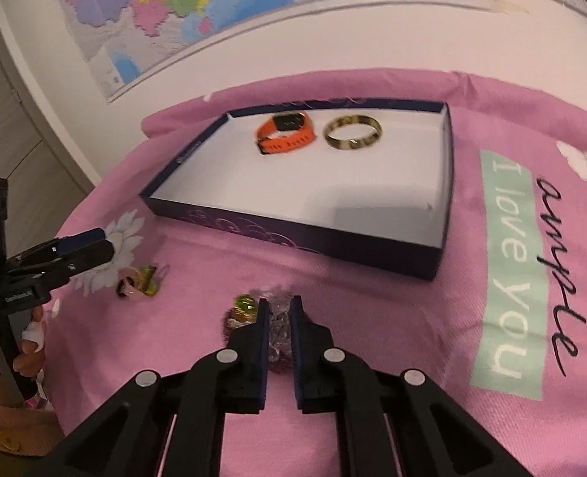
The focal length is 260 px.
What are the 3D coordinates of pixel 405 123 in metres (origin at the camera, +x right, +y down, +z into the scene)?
(0.121, -0.122, 0.240)

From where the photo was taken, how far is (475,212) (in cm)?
15.7

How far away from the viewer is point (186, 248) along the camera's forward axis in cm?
22.2

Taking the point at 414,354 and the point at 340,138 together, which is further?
the point at 340,138

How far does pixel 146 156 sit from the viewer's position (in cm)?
42.8

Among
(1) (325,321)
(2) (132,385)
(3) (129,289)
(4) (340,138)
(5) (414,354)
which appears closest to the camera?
(2) (132,385)

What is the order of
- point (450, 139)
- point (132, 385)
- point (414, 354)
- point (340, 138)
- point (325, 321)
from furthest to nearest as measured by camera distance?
point (340, 138) > point (450, 139) > point (325, 321) > point (414, 354) > point (132, 385)

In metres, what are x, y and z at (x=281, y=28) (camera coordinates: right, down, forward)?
(-0.011, -0.304, 0.287)

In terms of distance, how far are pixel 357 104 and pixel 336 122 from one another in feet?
0.107

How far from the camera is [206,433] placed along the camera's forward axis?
45 mm

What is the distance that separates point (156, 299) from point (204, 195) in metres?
0.124

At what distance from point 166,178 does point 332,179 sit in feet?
0.659

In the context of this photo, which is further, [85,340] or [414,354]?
[85,340]

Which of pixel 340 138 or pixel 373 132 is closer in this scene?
pixel 373 132

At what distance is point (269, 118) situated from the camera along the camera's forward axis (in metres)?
0.295

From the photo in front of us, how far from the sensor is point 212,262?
20.1 centimetres

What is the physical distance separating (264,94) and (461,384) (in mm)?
430

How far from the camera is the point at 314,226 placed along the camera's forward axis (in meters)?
0.150

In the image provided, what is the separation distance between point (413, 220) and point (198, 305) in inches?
6.53

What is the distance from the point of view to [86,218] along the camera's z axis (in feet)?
1.182

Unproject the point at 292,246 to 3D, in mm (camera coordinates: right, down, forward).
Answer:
(-1, 5, 183)

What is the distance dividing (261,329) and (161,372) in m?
0.111

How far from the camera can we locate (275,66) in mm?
346
